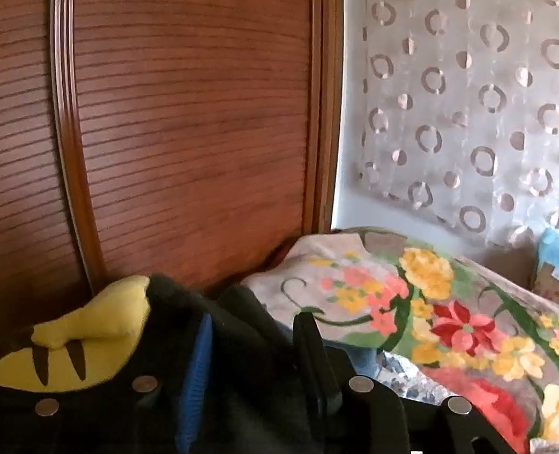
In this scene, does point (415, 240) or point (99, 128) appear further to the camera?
point (415, 240)

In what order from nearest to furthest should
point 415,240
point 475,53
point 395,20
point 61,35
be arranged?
point 61,35 → point 415,240 → point 475,53 → point 395,20

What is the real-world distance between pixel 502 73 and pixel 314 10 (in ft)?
3.34

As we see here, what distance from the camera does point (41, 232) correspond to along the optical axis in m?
0.53

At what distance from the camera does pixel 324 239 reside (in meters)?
1.04

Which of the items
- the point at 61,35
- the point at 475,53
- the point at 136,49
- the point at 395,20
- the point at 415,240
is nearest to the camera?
the point at 61,35

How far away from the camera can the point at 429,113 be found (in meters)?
1.58

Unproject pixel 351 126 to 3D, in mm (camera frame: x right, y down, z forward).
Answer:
(438, -605, 1953)

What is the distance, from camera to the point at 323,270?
35.02 inches

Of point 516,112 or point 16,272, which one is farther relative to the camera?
point 516,112

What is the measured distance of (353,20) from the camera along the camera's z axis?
1.69 metres

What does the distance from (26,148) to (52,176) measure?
0.08 metres

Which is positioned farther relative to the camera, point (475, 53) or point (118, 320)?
point (475, 53)

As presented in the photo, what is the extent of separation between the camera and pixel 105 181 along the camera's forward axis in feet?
2.00

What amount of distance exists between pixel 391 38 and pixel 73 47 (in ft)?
5.37

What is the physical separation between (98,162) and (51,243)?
185 millimetres

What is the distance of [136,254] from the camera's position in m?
0.71

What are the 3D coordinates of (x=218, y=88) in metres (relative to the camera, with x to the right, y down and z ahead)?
(-0.135, -0.326, 0.739)

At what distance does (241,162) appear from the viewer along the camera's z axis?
34.20 inches

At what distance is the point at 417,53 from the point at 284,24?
3.476ft

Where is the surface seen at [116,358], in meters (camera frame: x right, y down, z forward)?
(-0.245, 0.199, 0.446)

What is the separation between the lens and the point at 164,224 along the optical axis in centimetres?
75.1

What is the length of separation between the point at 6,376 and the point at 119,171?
442 millimetres
